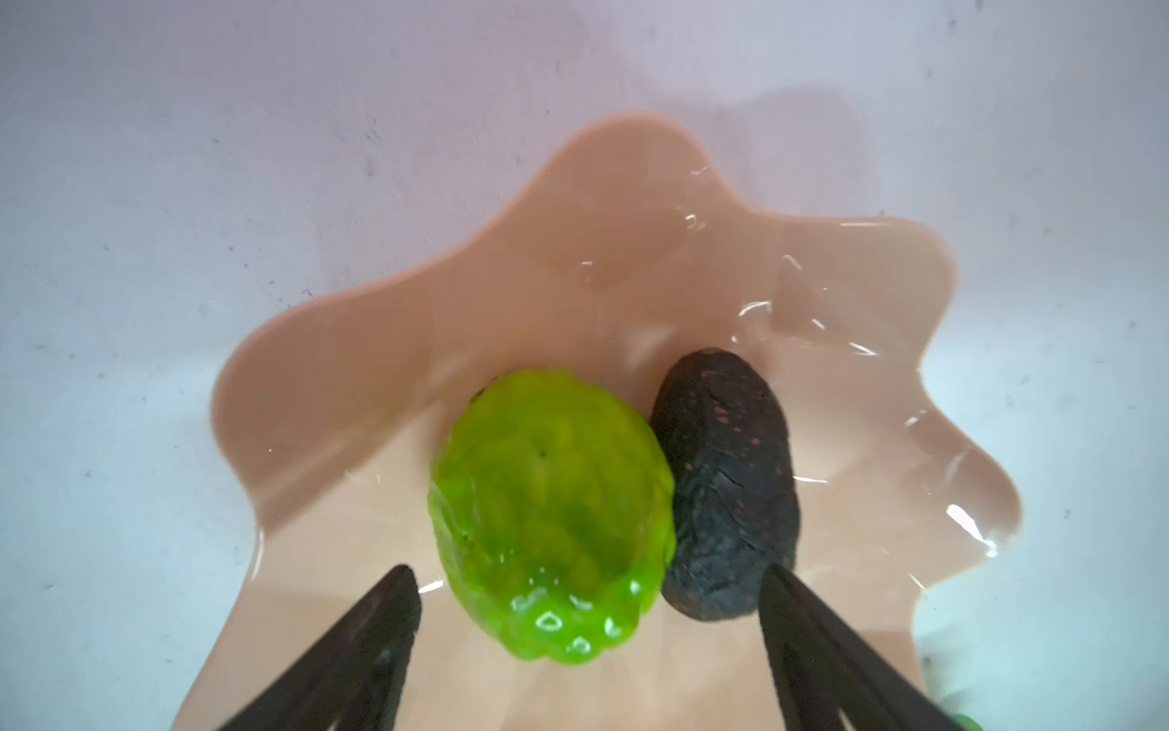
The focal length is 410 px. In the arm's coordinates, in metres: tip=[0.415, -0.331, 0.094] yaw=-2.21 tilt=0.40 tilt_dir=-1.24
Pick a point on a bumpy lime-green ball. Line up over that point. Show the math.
Bumpy lime-green ball: pixel (550, 512)
Spot straight below the gripper: (573, 569)
Error right in the picture ≈ -0.005 m
Error up in the picture ≈ 0.011 m
Picture right, in the arm's axes = (cos(yaw), sin(yaw)) = (cos(-2.21), sin(-2.21)) = (-0.597, -0.803)
Picture up, in the arm's axes = (-sin(yaw), cos(yaw)) = (0.803, -0.597)
Move = error right × picture right + error up × picture up = -0.005 × (-0.597, -0.803) + 0.011 × (0.803, -0.597) = (0.012, -0.003) m
Goal = tip + move = (0.415, -0.331) + (0.012, -0.003) = (0.427, -0.334) m
Distance to move = √(0.012² + (-0.003)²) = 0.012 m
Lined up to begin with (within 0.02 m)? 0.012 < 0.02, so yes
